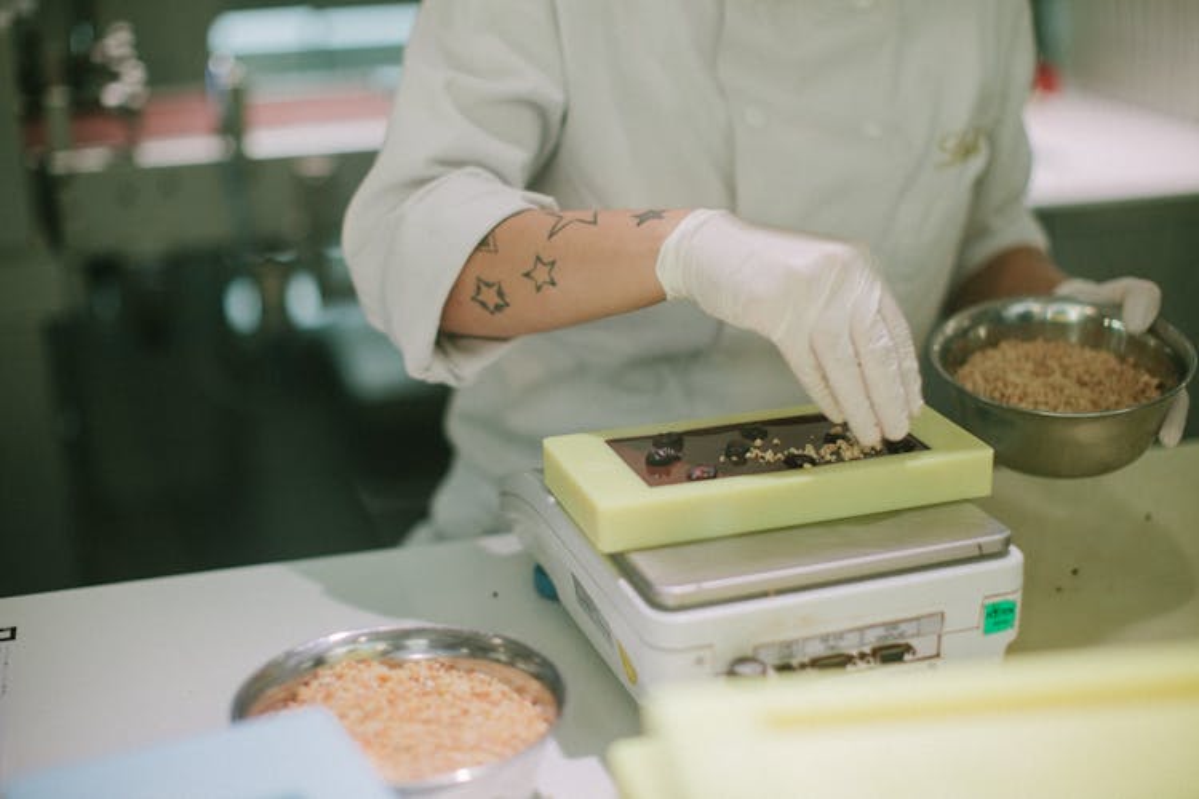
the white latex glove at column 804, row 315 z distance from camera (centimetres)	124.4
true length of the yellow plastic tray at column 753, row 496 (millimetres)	253
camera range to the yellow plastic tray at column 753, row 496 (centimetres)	118.5
